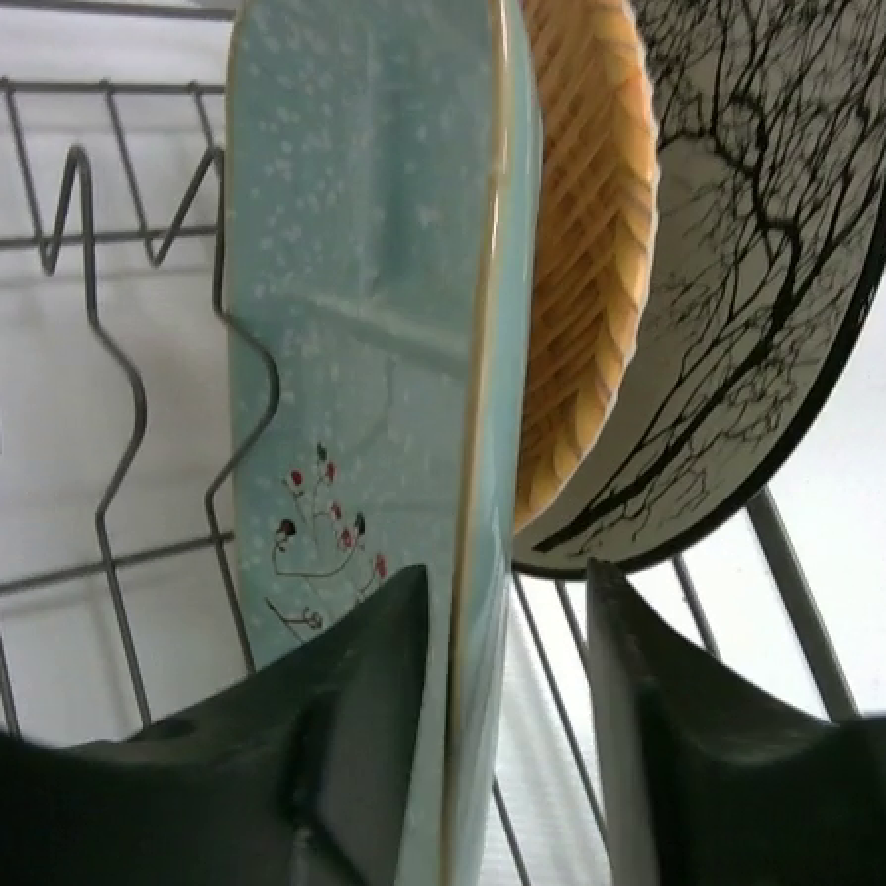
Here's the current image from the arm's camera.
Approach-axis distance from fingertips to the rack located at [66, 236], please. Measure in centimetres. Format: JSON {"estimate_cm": 15.8}
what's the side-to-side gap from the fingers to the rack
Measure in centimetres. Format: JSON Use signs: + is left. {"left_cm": 15.7}
